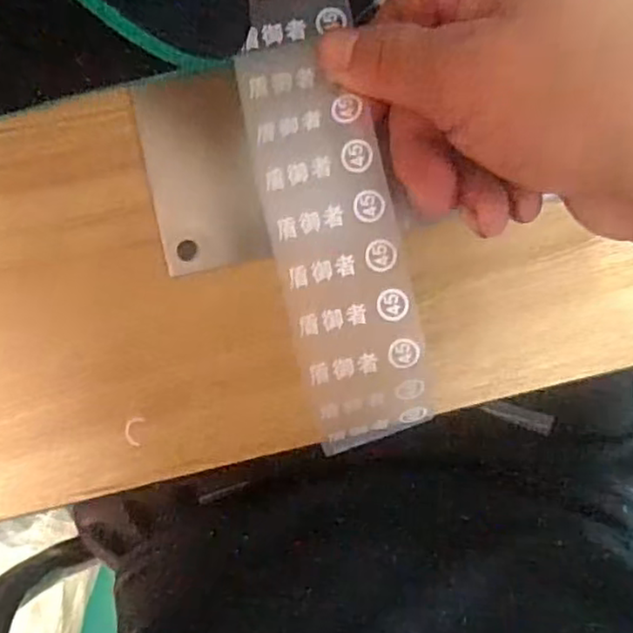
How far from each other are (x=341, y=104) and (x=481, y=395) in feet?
0.371

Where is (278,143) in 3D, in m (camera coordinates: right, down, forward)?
(-0.013, -0.057, 0.220)

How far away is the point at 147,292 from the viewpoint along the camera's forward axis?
0.233m

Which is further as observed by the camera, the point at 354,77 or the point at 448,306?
the point at 448,306

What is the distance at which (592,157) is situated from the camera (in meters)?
0.169

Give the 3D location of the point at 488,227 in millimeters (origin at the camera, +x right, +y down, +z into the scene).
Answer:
(51, -27, 203)

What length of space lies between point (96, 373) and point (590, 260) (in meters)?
0.180

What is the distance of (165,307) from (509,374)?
0.411ft

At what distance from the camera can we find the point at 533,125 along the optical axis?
17.1 centimetres

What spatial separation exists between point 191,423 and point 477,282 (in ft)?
0.367

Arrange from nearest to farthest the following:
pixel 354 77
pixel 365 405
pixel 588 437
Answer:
pixel 354 77, pixel 365 405, pixel 588 437

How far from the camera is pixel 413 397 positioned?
9.08 inches

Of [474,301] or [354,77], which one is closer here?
[354,77]

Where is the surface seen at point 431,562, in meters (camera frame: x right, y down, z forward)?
(0.058, 0.125, 0.350)

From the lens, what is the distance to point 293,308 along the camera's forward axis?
0.223m

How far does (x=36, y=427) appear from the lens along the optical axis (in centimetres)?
23.3

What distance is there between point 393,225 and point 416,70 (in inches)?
1.96

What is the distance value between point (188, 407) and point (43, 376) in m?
0.051

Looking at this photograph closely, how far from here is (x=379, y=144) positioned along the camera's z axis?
0.702 ft

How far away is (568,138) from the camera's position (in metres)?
0.169

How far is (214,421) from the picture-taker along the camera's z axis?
0.236 meters

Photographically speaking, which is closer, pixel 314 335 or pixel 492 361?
pixel 314 335

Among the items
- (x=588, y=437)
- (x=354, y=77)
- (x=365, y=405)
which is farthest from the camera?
(x=588, y=437)
